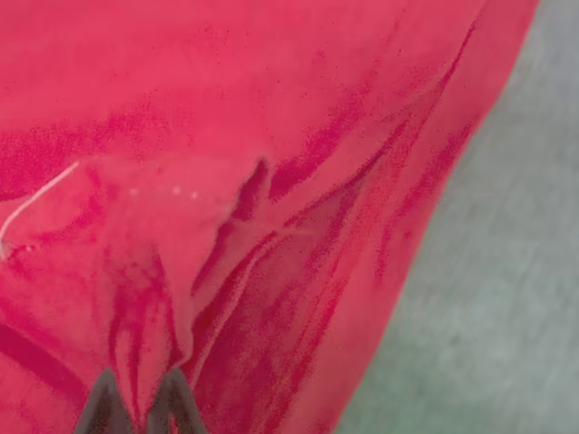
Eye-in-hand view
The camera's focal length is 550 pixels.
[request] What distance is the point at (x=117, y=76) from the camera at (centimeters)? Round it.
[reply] Approx. 14 centimeters
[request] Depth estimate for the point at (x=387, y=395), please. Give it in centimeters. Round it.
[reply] Approx. 13 centimeters
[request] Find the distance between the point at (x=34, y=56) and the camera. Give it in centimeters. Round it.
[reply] Approx. 15 centimeters
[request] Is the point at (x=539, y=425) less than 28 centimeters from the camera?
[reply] Yes
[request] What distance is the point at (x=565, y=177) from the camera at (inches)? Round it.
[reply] Approx. 6 inches
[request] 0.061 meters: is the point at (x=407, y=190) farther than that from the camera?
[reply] Yes
